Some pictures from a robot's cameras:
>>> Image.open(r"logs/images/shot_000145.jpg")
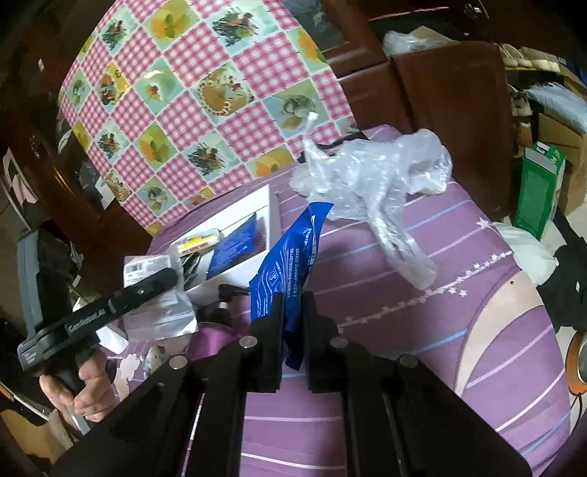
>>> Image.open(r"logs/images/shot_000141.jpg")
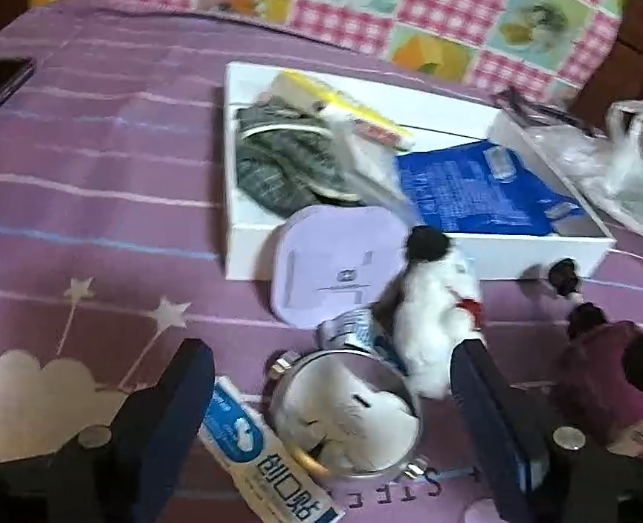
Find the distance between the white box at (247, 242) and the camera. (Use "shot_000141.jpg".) Roughly 21.7 centimeters.
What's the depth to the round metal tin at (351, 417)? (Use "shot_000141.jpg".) That's 17.4 centimeters.
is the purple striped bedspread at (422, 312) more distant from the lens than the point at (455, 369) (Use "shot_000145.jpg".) yes
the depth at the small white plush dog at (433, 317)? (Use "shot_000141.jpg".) Around 18.2 centimeters.
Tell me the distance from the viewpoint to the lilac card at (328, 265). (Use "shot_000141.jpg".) Approximately 20.3 centimeters.
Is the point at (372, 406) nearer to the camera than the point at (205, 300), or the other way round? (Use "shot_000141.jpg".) The nearer one is the point at (372, 406).
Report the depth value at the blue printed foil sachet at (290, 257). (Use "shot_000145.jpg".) The blue printed foil sachet at (290, 257) sits about 12.9 centimeters away.
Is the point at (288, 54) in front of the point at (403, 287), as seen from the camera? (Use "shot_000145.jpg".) no
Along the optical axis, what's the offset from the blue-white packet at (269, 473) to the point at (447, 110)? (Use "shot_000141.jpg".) It's 24.0 centimeters farther away.
